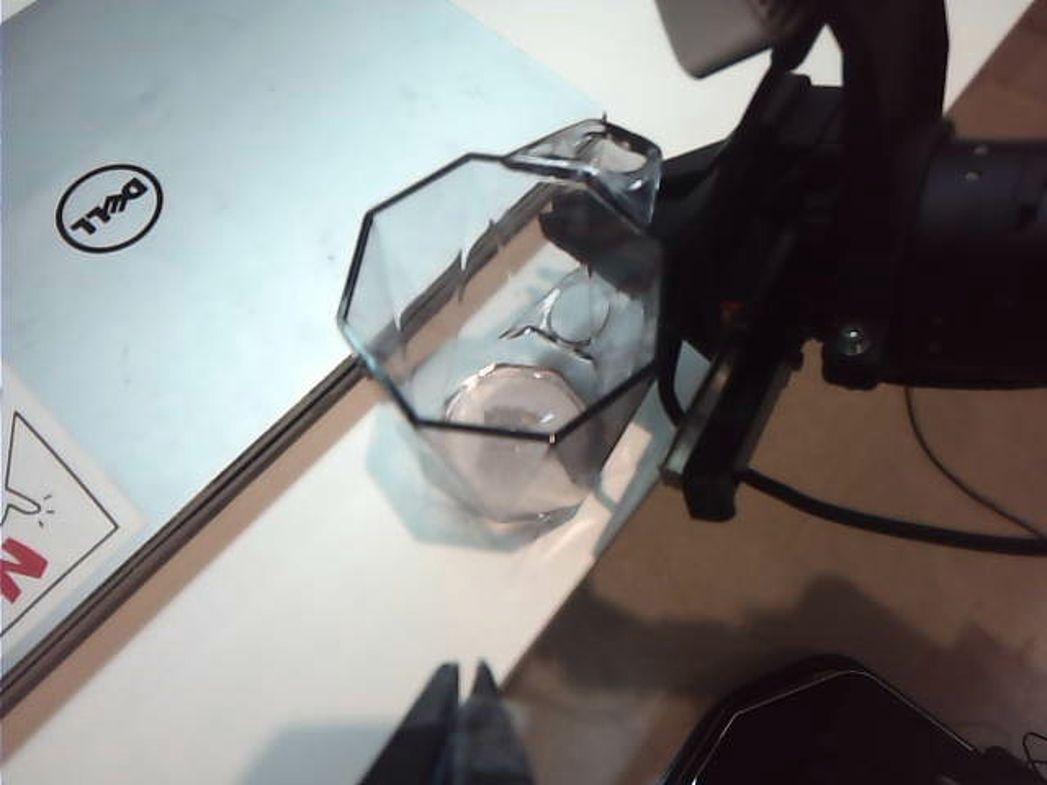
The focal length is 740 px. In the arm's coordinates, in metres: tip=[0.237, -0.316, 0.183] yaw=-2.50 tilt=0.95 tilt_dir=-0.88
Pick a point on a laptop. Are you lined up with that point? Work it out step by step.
Laptop: pixel (215, 246)
Going straight down, the gripper lands at: (567, 742)
Error right in the picture ≈ -0.121 m
Error up in the picture ≈ 0.160 m
Picture right, in the arm's axes = (cos(yaw), sin(yaw)) = (cos(-2.50), sin(-2.50)) = (-0.801, -0.598)
Picture up, in the arm's axes = (-sin(yaw), cos(yaw)) = (0.598, -0.801)
Move = error right × picture right + error up × picture up = -0.121 × (-0.801, -0.598) + 0.160 × (0.598, -0.801) = (0.193, -0.056) m
Goal = tip + move = (0.237, -0.316) + (0.193, -0.056) = (0.430, -0.372) m
Distance to move = √(0.193² + (-0.056)²) = 0.201 m
Lined up (within 0.02 m)? 0.201 ≥ 0.02, so no
